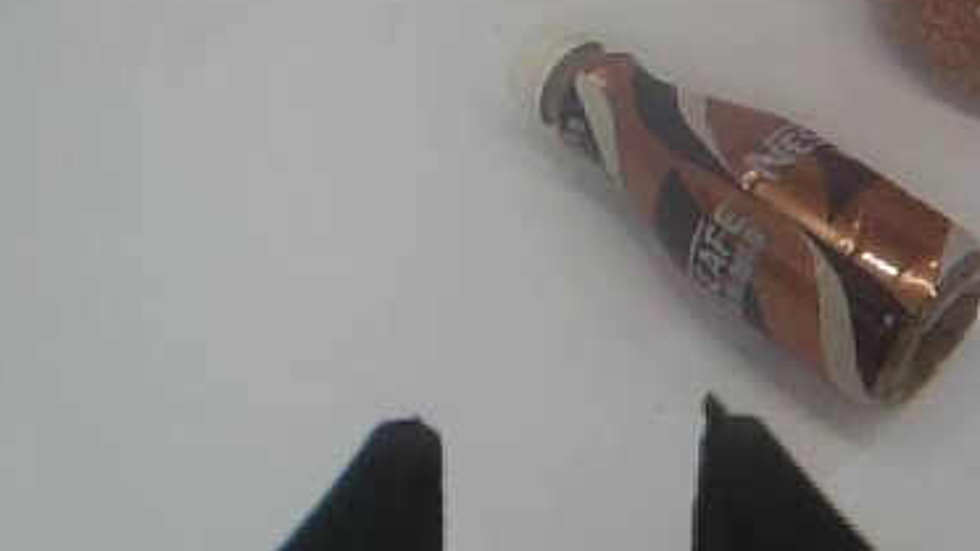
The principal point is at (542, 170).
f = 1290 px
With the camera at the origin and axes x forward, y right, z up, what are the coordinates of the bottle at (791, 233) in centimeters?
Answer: (36.0, 6.9, -1.8)
